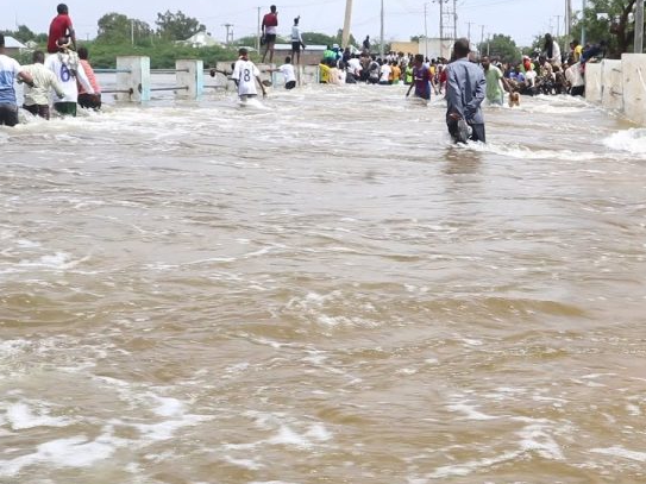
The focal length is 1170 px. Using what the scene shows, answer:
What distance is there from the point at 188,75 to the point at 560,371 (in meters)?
24.6

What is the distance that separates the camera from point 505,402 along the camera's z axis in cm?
422

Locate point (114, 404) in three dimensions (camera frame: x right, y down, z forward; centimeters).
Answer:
(-74, 58, 421)

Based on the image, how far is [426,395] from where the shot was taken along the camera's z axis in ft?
14.1

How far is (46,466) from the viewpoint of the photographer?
3585 millimetres

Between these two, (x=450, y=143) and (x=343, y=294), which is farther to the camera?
(x=450, y=143)

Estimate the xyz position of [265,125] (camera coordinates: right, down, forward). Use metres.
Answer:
(-0.92, -1.88, 18.95)

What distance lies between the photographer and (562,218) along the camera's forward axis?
8564mm

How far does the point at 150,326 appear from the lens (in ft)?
17.5

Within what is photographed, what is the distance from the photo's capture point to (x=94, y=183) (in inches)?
420

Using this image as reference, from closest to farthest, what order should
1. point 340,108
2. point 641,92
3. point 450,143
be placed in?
point 450,143, point 641,92, point 340,108

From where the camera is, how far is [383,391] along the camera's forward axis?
4369 millimetres

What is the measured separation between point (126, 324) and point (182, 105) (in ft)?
66.1

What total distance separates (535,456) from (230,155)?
1020cm

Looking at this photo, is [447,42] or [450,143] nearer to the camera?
[450,143]

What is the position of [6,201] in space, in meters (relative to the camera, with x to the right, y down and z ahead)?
(-2.53, -0.32, 9.48)

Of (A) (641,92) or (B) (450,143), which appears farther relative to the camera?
(A) (641,92)

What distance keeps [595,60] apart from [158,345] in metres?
33.4

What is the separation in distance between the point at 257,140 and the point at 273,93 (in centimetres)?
1625

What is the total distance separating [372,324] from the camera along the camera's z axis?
17.7 ft

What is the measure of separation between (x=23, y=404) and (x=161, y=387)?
1.71 feet

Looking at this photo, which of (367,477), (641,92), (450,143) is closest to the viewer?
(367,477)

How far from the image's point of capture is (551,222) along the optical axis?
8.33 m
